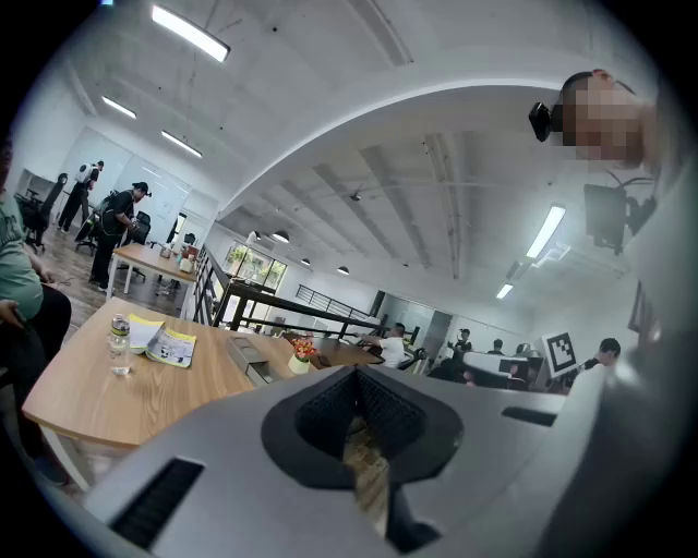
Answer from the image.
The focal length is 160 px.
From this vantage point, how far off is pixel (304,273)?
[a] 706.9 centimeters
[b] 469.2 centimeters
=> a
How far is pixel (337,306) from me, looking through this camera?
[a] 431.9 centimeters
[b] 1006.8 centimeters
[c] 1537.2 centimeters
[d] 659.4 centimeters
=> d
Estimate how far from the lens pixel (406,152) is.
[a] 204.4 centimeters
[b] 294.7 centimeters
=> a
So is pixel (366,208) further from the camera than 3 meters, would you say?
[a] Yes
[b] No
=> a
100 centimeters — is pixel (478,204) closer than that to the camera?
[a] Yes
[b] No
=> b
